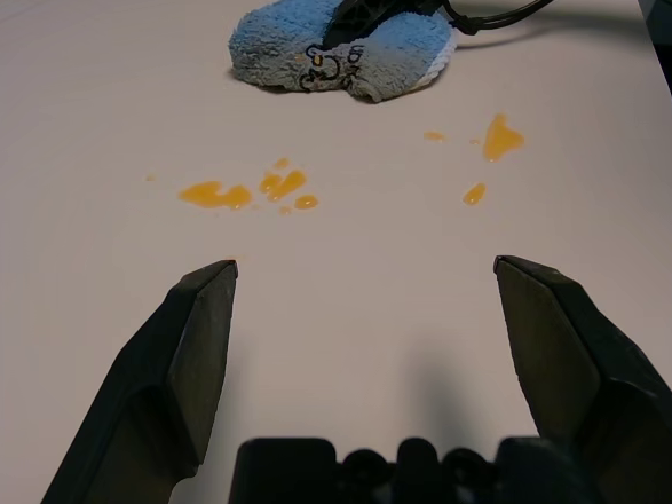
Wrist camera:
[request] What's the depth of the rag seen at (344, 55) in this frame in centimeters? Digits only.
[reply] 31.3
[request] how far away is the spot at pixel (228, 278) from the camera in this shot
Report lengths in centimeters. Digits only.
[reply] 11.3
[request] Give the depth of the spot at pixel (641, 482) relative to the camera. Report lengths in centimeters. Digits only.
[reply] 7.2
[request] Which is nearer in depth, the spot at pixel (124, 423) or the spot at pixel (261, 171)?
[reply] spot at pixel (124, 423)
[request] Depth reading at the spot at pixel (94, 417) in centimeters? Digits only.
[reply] 6.6
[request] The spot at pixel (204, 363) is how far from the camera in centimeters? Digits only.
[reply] 9.0
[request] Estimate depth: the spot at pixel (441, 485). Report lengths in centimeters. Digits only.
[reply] 6.0
